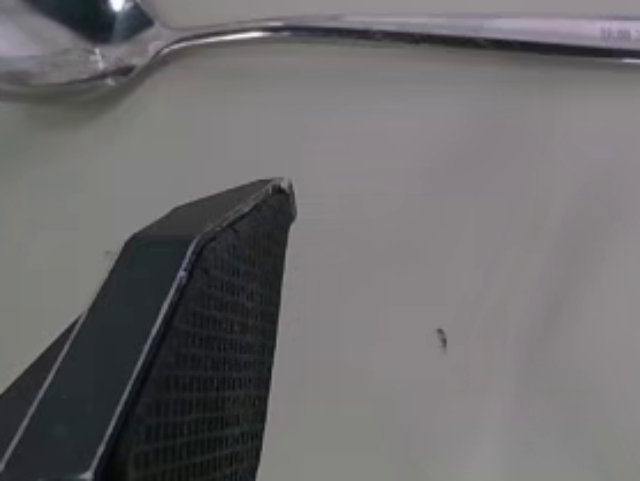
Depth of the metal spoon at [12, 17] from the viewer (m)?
0.194 meters from the camera.
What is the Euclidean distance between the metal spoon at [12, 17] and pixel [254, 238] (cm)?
12.8 centimeters or so.
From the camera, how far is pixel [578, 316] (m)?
I'd say 0.158 meters.
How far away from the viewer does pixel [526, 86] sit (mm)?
Somewhere near 184 millimeters.
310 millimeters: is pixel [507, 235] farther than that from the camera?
no
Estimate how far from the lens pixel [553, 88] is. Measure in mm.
Roughly 183 millimeters.
